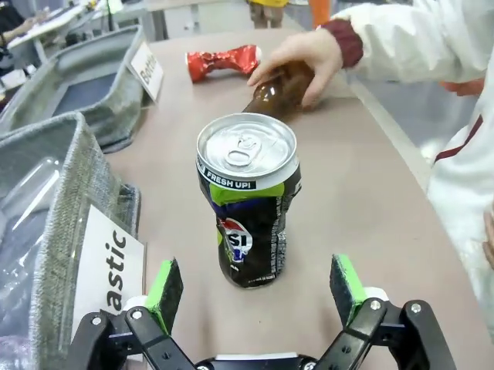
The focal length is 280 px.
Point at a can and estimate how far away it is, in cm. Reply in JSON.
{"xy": [248, 163], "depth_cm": 13.9}
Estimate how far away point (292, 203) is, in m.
0.278
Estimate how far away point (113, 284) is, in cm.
18.6
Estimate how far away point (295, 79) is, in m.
0.359
